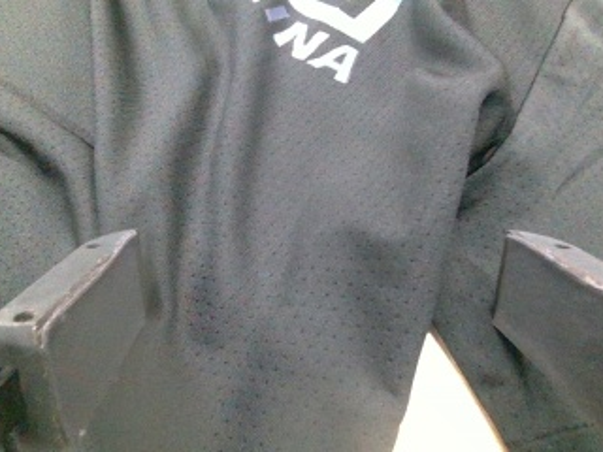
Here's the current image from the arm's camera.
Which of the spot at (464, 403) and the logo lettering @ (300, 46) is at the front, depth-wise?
spot at (464, 403)
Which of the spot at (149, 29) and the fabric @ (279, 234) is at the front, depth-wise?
fabric @ (279, 234)
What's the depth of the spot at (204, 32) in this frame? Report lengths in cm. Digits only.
15.2
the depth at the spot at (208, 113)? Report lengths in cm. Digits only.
13.0
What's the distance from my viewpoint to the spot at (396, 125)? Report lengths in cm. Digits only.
12.8
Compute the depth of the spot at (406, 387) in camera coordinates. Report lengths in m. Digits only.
0.098
